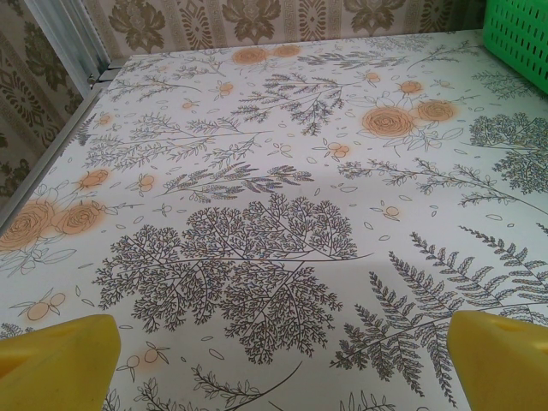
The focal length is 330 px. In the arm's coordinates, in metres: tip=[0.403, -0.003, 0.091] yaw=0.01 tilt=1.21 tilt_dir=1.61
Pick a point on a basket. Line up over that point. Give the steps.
Basket: at (518, 29)
Spot straight below the gripper: (297, 396)
Gap right in the image ≈ 0.199 m
Gap up in the image ≈ 0.255 m
Image right, in the arm's axes = (cos(yaw), sin(yaw)) = (cos(0.01), sin(0.01)) = (1.000, 0.010)
Image up, in the arm's axes = (-sin(yaw), cos(yaw)) = (-0.010, 1.000)
Move = gap right × image right + gap up × image up = 0.199 × (1.000, 0.010) + 0.255 × (-0.010, 1.000) = (0.196, 0.257) m
New position = tip + move = (0.403, -0.003) + (0.196, 0.257) = (0.599, 0.254) m
Distance to move = √(0.196² + 0.257²) = 0.323 m
Lined up before the move (within 0.02 m)? 0.323 ≥ 0.02, so no
